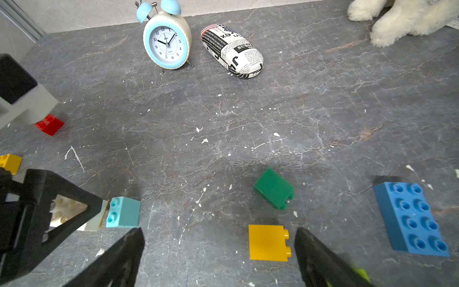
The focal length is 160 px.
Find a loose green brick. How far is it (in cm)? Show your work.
Pixel: (273, 188)
Edge pixels: (267, 199), (284, 179)
Size in the image = √((284 - 267)² + (199 - 179)²) = 26 px
True size ≈ 3.3 cm
Distance = focal length × true size / size in the image = 160 × 3.3 / 26 = 20.3 cm
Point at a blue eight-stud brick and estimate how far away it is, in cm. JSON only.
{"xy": [410, 218], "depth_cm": 15.9}
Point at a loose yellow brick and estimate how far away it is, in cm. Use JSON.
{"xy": [268, 241], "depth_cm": 17.5}
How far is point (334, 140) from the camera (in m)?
0.227
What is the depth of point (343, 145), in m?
0.223
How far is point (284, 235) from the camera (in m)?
0.178
